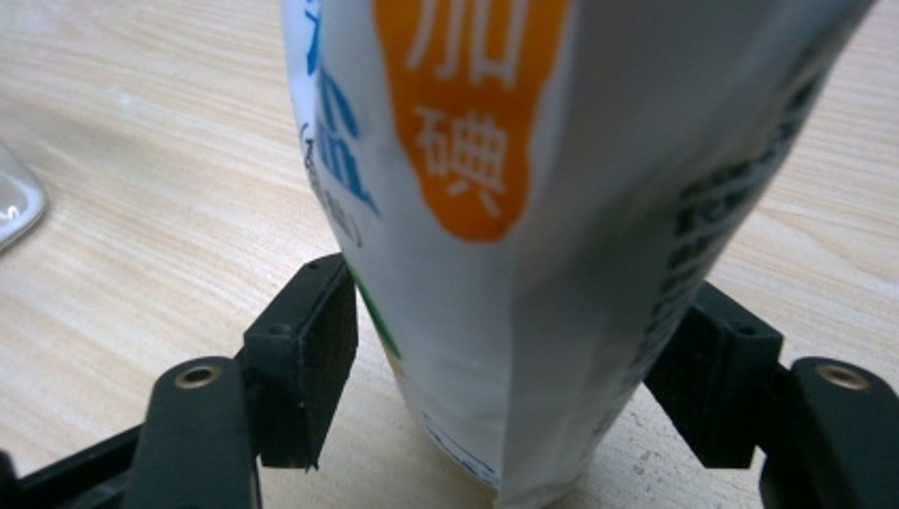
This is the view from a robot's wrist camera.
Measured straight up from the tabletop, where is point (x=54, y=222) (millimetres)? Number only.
0
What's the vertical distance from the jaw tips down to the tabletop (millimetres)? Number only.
34
